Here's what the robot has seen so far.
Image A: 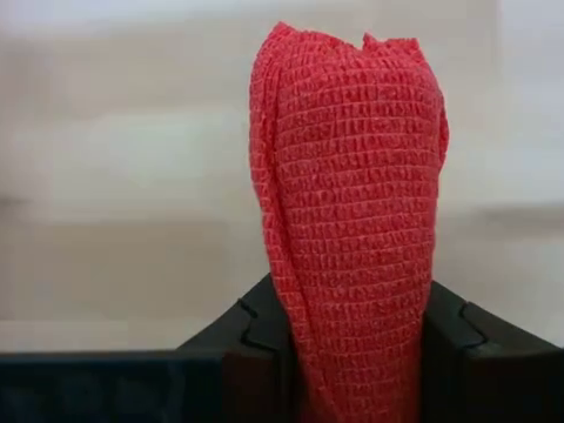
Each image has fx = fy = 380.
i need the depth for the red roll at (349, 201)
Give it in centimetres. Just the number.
6.5

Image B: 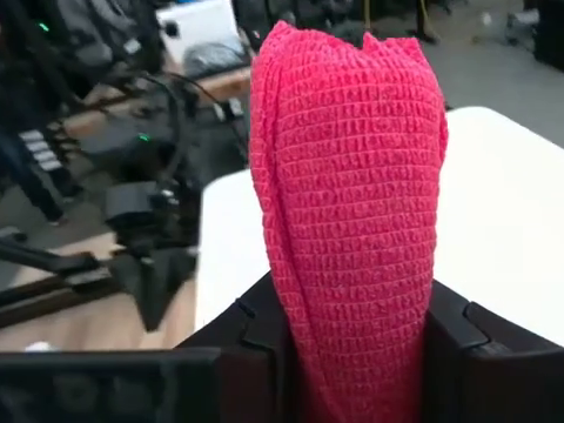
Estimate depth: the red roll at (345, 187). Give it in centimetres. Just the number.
6.4

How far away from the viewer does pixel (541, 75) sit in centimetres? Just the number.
271.1

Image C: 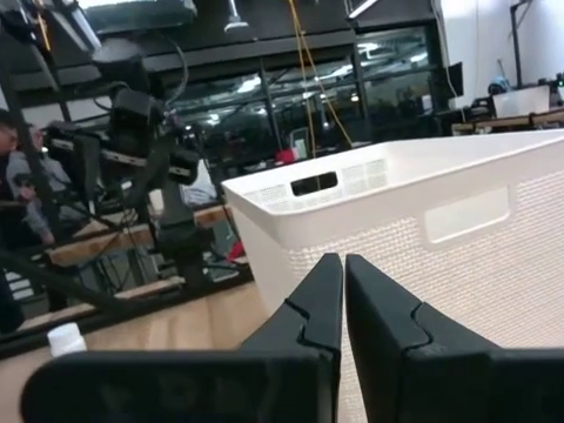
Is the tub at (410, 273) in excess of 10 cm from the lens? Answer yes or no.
yes

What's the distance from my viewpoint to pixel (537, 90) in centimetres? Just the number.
313.5

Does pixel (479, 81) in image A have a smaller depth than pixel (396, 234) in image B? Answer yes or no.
no

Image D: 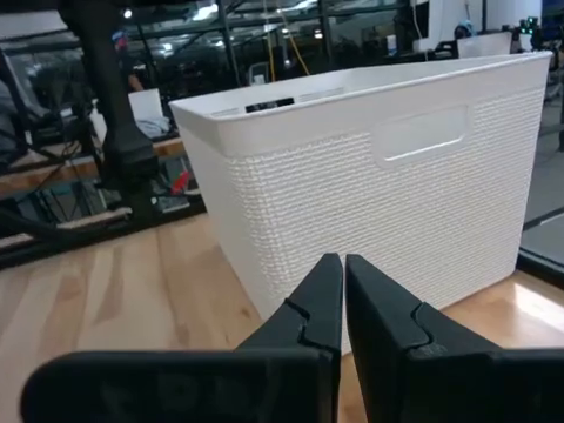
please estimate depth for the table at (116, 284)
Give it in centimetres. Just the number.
54.3

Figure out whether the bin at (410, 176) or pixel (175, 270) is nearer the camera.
bin at (410, 176)

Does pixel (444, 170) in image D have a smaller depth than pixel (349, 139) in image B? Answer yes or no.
no

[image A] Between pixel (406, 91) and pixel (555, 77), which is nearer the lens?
pixel (406, 91)

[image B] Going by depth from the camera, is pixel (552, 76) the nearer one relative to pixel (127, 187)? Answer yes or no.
no

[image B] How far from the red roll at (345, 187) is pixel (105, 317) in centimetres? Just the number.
61.3

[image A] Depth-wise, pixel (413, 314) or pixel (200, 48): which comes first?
pixel (413, 314)

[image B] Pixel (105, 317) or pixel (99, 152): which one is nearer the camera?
pixel (99, 152)

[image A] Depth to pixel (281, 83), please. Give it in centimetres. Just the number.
6.8

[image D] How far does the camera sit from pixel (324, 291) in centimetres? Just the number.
8.0

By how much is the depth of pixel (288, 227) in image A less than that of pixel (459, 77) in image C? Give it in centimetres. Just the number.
448.2

